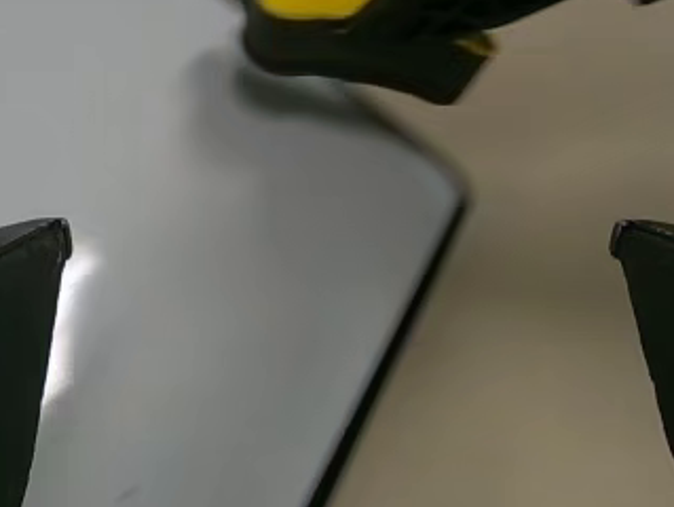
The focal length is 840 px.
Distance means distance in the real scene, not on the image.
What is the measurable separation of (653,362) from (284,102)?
16.8 cm

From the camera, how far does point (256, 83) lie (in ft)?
0.80

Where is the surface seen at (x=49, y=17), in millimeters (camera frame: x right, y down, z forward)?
(-78, -64, 215)

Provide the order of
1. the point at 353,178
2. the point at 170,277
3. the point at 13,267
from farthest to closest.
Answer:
the point at 353,178
the point at 170,277
the point at 13,267

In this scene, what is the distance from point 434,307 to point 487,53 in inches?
2.79

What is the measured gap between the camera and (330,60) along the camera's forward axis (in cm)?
21.3

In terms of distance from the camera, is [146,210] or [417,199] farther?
[417,199]

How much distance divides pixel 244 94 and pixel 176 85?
0.02 meters

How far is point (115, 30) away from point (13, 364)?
0.17 m

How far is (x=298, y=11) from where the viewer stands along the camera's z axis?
0.650 ft

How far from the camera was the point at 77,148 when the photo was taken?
0.638ft

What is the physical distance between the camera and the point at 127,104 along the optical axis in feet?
0.69

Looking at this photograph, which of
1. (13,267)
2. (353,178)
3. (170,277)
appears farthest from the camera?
(353,178)

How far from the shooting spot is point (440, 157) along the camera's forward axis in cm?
27.1

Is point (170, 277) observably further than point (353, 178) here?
No

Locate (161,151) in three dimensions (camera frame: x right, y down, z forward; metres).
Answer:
(-0.045, -0.026, 0.209)

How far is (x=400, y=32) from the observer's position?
20.7 centimetres

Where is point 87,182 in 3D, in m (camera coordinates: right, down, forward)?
(-0.059, -0.016, 0.190)

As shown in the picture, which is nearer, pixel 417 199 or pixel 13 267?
pixel 13 267

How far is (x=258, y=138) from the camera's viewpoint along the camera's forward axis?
23.1 cm

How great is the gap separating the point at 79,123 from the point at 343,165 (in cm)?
7.9

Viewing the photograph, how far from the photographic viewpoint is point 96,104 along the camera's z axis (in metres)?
0.21
